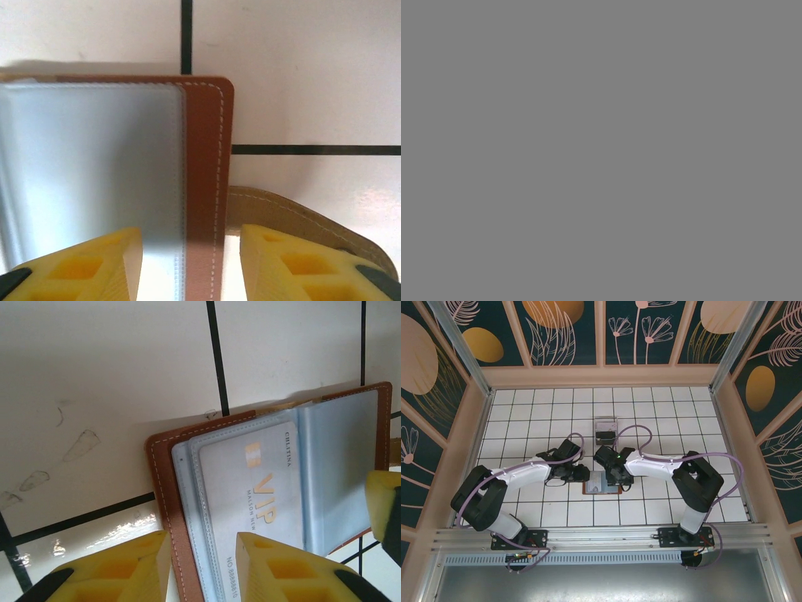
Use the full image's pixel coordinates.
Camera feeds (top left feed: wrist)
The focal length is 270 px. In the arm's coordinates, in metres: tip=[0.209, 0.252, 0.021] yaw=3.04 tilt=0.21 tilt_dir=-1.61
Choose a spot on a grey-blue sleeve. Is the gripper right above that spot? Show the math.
Grey-blue sleeve: at (90, 160)
Spot straight below the gripper: (190, 232)
Gap right in the picture ≈ -0.033 m
Gap up in the picture ≈ 0.030 m
Picture right, in the arm's axes = (cos(yaw), sin(yaw)) = (cos(3.04), sin(3.04)) = (-0.995, 0.101)
Picture up, in the arm's axes = (-sin(yaw), cos(yaw)) = (-0.101, -0.995)
Move = gap right * picture right + gap up * picture up = -0.033 * (-0.995, 0.101) + 0.030 * (-0.101, -0.995) = (0.030, -0.033) m
Target = tip + move = (0.209, 0.252) + (0.030, -0.033) = (0.239, 0.219) m
Length of the move = sqrt(0.030^2 + (-0.033)^2) = 0.045 m
Lined up (within 0.02 m)? 0.045 >= 0.02, so no
